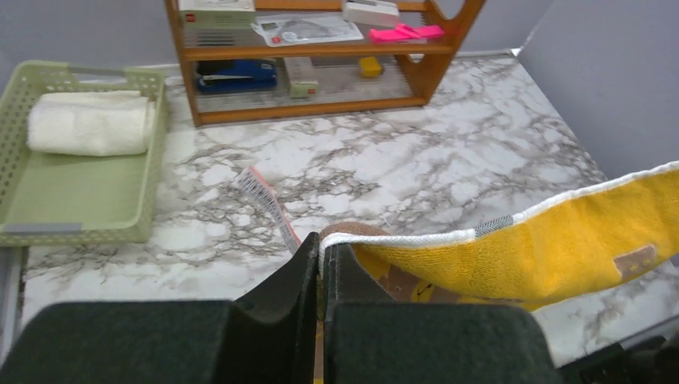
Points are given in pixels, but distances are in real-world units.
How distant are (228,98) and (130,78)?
16.8cm

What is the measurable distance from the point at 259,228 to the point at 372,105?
35.5 centimetres

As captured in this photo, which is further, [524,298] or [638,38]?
[638,38]

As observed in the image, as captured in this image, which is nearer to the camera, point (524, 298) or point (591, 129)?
point (524, 298)

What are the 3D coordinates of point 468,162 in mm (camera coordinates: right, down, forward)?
(264, -73, 731)

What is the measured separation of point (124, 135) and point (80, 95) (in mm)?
110

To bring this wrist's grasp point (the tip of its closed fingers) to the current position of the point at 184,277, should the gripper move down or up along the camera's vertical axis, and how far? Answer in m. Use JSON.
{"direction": "down", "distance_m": 0.099}

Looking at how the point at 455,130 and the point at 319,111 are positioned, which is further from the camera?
the point at 455,130

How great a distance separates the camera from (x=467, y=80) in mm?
872

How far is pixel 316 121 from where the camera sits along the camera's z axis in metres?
0.702

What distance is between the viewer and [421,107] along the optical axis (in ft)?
2.573

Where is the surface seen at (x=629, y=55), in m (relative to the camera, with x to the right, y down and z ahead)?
(0.629, -0.309, 0.752)

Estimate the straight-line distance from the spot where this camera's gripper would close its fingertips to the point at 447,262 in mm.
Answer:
60

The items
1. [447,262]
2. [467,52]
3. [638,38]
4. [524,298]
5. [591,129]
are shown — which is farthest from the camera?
[467,52]

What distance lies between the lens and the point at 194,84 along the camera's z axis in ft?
2.154

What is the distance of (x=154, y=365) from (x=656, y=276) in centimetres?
92.4

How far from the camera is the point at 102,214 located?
0.515 metres

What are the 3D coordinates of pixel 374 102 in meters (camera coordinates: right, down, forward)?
(0.067, -0.196, 0.727)

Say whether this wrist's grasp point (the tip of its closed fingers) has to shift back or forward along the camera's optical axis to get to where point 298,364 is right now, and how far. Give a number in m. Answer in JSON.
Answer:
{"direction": "back", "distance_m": 0.093}

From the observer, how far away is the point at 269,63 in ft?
2.237

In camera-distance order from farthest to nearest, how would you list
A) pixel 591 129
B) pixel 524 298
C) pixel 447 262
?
pixel 591 129
pixel 524 298
pixel 447 262

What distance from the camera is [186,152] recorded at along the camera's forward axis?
60.5 centimetres

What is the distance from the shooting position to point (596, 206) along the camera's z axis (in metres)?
0.252

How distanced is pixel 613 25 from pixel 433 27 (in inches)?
17.90

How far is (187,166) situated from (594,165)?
88.7 cm

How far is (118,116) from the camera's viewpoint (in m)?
0.538

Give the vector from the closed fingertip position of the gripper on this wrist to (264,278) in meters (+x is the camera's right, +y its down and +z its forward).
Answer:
(-0.111, 0.105, 0.377)
